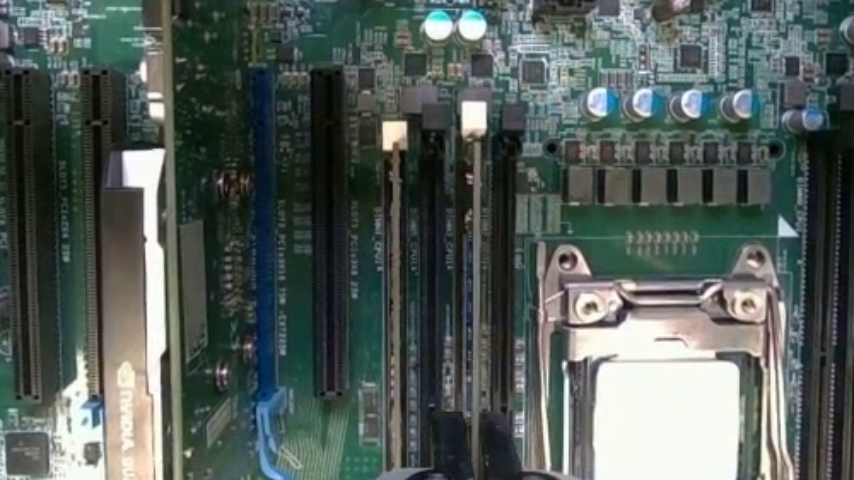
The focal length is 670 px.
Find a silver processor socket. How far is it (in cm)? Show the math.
Pixel: (661, 390)
Endpoints: (537, 388), (783, 385)
Apparent size = sqrt((783 - 537)**2 + (388 - 385)**2) = 246 px
Actual size ~ 7.3 cm
Depth = focal length * actual size / apparent size = 670 * 7.3 / 246 = 19.9 cm
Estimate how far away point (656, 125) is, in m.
0.194
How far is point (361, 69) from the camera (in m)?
0.189
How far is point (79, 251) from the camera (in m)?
0.187
